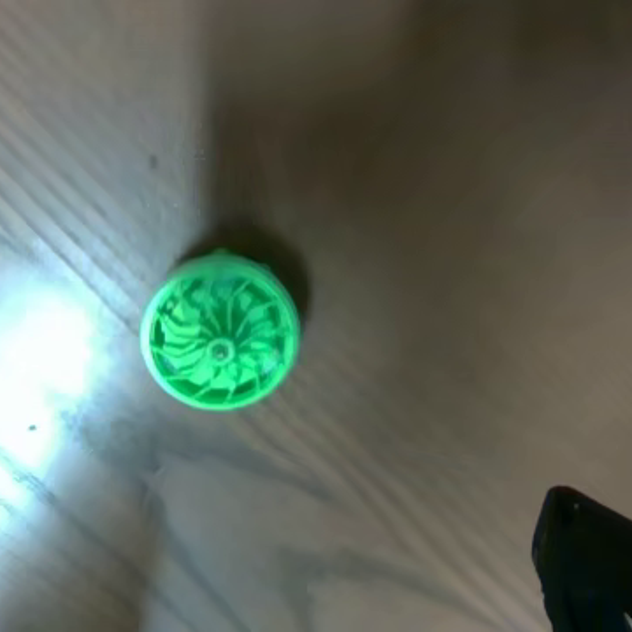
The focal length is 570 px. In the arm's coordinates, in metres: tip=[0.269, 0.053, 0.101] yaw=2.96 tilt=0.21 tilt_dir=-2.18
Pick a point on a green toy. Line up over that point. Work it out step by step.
Green toy: at (222, 327)
Spot straight below the gripper: (226, 346)
Offset right in the picture ≈ -0.001 m
Offset up in the picture ≈ 0.007 m
Picture right, in the arm's axes = (cos(yaw), sin(yaw)) = (cos(2.96), sin(2.96)) = (-0.984, 0.181)
Picture up, in the arm's axes = (-sin(yaw), cos(yaw)) = (-0.181, -0.984)
Move = offset right * picture right + offset up * picture up = -0.001 * (-0.984, 0.181) + 0.007 * (-0.181, -0.984) = (0.000, -0.007) m
New position = tip + move = (0.269, 0.053) + (0.000, -0.007) = (0.269, 0.046) m
Distance to move = sqrt(0.000^2 + (-0.007)^2) = 0.007 m
Lined up already (within 0.02 m)? 0.007 < 0.02, so yes
